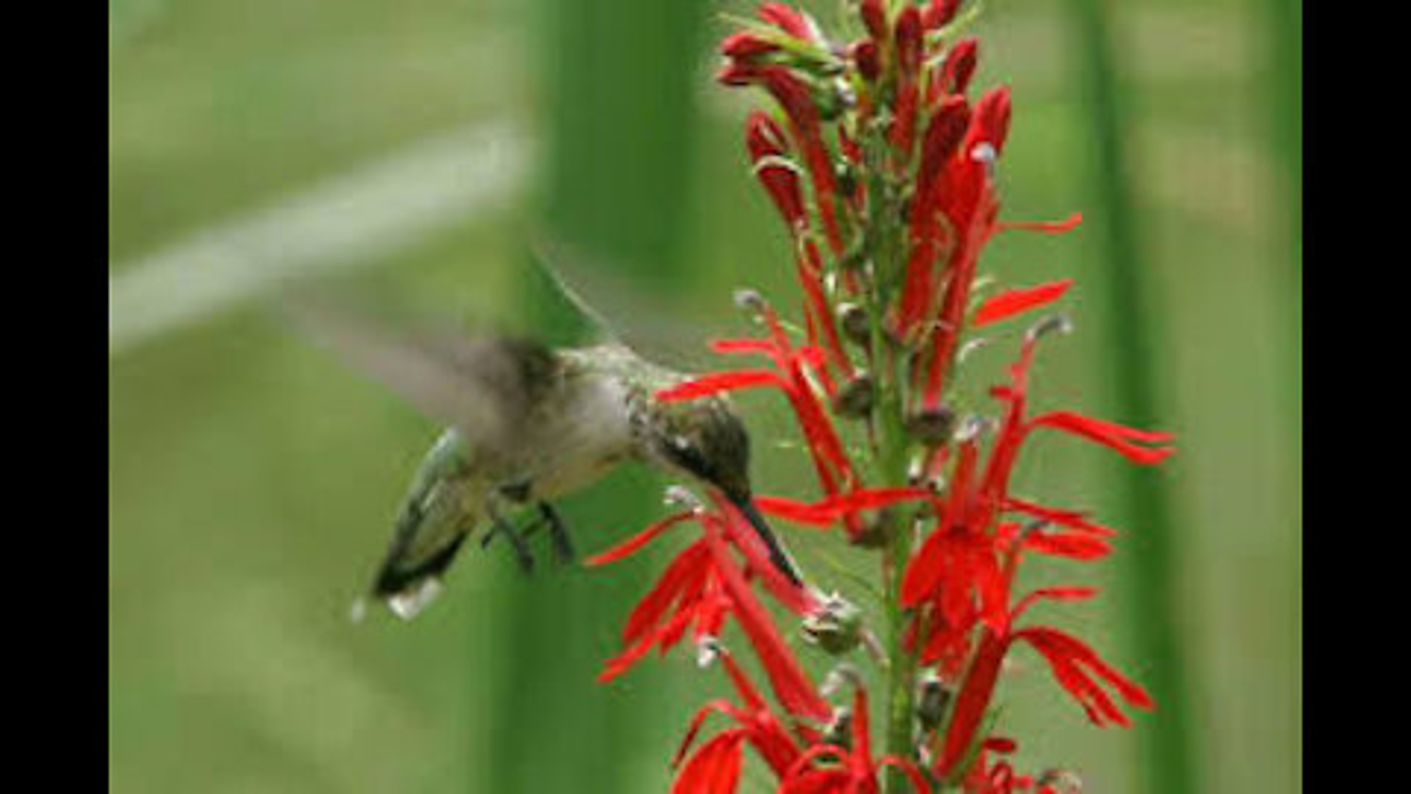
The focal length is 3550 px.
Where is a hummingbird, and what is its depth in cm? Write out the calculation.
Pixel: (530, 442)
Edges: (295, 313), (748, 448)
Span in the image = sqrt((748 - 295)^2 + (448 - 313)^2) = 473 px
Real span ≈ 7.7 cm
Depth = focal length * real span / span in the image = 3550 * 7.7 / 473 = 57.8 cm
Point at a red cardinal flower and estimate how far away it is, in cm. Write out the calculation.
Pixel: (718, 601)
Edges: (624, 542), (830, 710)
Span in the image = sqrt((830 - 624)^2 + (710 - 542)^2) = 266 px
Real span ≈ 3.9 cm
Depth = focal length * real span / span in the image = 3550 * 3.9 / 266 = 52.0 cm
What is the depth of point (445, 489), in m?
0.612
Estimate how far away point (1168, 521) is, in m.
0.589
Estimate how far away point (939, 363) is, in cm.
50.5
